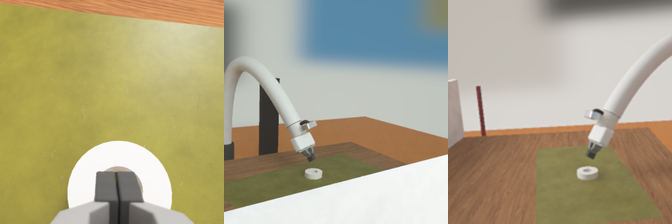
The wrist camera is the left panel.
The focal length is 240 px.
Prompt: Would you say the roll of tape at pixel (117, 162) is less than 3 cm from the gripper's fingertips? (Y/N)
Response: N

